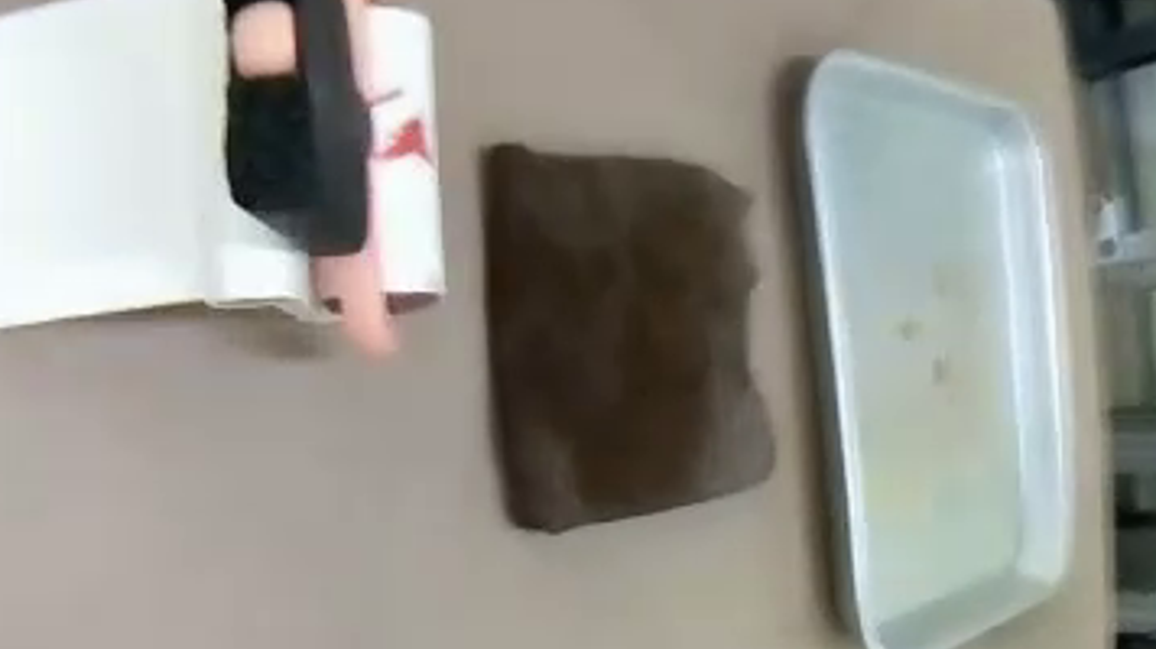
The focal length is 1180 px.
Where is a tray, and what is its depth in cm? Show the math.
Location: (940, 371)
Endpoints: (917, 72), (964, 641)
Size in the image = sqrt((964 - 917)^2 + (641 - 72)^2) = 571 px
Actual size: about 36.0 cm
Depth = focal length * actual size / size in the image = 1180 * 36.0 / 571 = 74.4 cm
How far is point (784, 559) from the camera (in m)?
0.623
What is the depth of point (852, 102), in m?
0.673
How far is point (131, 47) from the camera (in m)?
0.321
